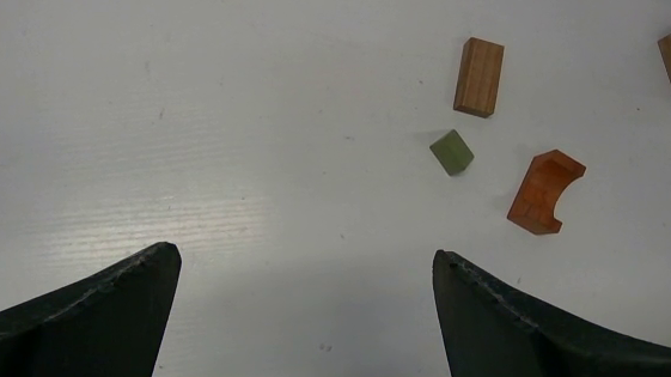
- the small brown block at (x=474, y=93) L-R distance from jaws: Right by 126 millimetres.
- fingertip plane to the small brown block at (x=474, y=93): 226 millimetres.
